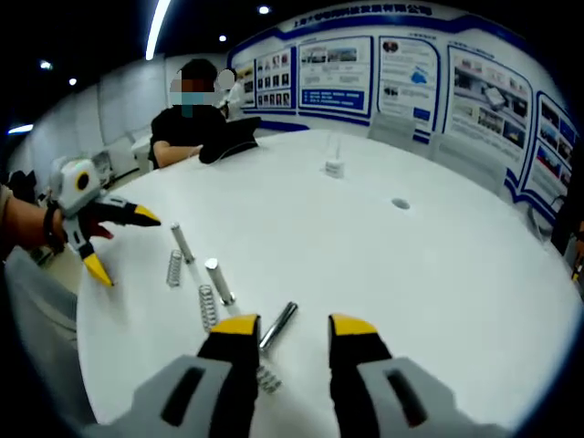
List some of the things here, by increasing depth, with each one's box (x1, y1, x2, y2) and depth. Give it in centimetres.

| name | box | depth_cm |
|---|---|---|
| metal spring | [256, 365, 282, 394] | 11.3 |
| silver metal pin | [204, 258, 235, 306] | 14.7 |
| silver metal pin | [259, 302, 298, 354] | 15.0 |
| metal spring | [199, 285, 218, 332] | 16.3 |
| silver metal pin | [171, 223, 194, 264] | 18.9 |
| metal spring | [166, 250, 182, 287] | 20.5 |
| black laptop | [199, 117, 261, 164] | 59.4 |
| white chair | [131, 133, 153, 175] | 134.8 |
| white chair | [368, 112, 420, 154] | 147.1 |
| wall poster | [298, 36, 372, 117] | 179.5 |
| wall poster | [256, 48, 294, 109] | 253.4 |
| wall poster | [234, 60, 256, 109] | 287.9 |

